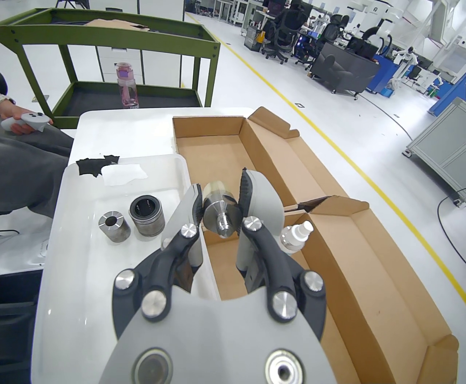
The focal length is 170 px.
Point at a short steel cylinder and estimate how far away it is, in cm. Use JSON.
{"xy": [114, 227], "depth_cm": 28.2}
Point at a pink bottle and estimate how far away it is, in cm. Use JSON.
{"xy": [127, 84], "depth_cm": 75.4}
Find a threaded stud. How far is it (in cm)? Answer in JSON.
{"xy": [217, 213], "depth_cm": 10.9}
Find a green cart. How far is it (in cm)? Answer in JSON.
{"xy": [110, 39], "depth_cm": 51.8}
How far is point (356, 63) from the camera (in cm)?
278.5
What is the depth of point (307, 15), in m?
3.363
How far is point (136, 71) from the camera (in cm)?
168.4
